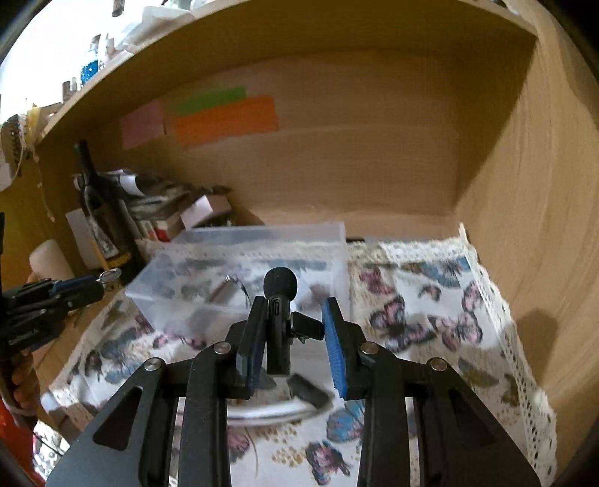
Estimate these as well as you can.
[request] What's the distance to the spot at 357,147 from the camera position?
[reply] I'd say 0.345 m.
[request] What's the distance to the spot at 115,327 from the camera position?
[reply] I'd say 0.262 m.
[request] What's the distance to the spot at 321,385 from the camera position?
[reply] I'd say 0.194 m.
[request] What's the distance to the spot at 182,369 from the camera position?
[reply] I'd say 0.067 m.
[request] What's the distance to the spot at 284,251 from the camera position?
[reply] I'd say 0.386 m.
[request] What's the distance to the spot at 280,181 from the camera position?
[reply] I'd say 0.403 m.
